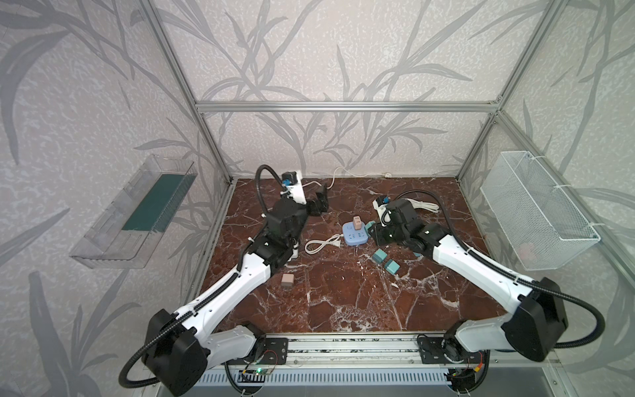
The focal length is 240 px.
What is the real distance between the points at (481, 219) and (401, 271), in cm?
50.2
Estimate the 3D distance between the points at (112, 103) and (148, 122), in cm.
12.3
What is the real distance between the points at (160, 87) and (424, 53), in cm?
90.3
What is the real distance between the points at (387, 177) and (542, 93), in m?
0.659
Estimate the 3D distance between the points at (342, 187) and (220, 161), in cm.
60.1
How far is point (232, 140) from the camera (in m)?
1.114
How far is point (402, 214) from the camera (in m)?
0.621
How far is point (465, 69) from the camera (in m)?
0.887
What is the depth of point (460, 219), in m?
1.091
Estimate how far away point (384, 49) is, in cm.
83.7
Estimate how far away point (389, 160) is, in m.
1.228
